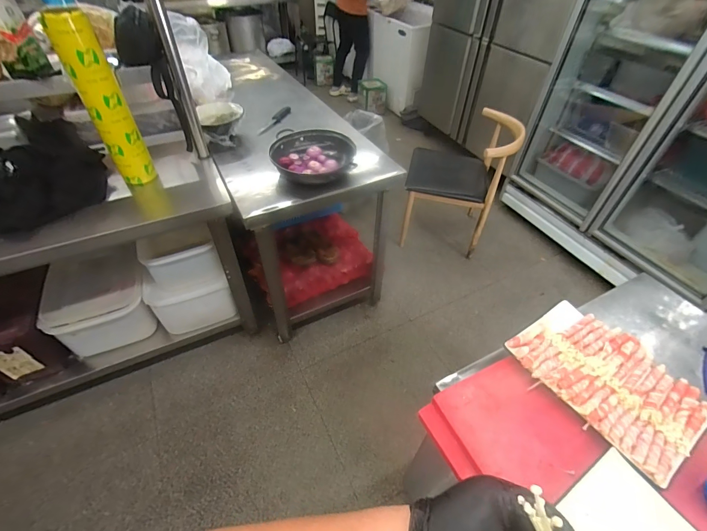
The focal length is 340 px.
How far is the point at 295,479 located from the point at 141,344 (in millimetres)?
841

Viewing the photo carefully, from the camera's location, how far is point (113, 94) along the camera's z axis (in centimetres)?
93.7

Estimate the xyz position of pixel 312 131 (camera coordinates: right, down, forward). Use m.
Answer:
(-0.149, -0.488, 1.233)

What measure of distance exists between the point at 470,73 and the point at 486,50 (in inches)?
7.16

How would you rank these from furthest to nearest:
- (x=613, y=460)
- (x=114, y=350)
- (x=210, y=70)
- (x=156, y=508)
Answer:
(x=210, y=70), (x=114, y=350), (x=156, y=508), (x=613, y=460)

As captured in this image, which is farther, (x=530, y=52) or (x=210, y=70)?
(x=530, y=52)

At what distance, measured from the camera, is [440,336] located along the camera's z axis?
161.9 cm

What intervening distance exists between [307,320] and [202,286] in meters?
0.47

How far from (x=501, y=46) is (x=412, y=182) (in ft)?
3.30

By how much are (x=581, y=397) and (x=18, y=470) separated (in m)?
1.81

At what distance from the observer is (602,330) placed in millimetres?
679

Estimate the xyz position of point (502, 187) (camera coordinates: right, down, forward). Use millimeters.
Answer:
(986, -518, 2238)

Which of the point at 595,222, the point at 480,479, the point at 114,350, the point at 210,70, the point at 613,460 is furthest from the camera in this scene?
the point at 595,222

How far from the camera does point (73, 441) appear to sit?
51.20 inches

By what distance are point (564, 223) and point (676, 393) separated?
157.1 centimetres

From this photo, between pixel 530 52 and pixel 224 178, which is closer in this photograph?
pixel 224 178

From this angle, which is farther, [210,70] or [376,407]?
[210,70]

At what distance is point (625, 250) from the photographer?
1.67 m

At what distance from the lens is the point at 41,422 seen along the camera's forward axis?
51.62 inches

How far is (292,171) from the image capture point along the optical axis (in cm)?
110.1

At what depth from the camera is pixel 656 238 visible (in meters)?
1.71

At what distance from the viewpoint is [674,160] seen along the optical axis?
157.3 cm

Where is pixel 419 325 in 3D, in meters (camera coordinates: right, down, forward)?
(0.326, 0.296, 1.662)
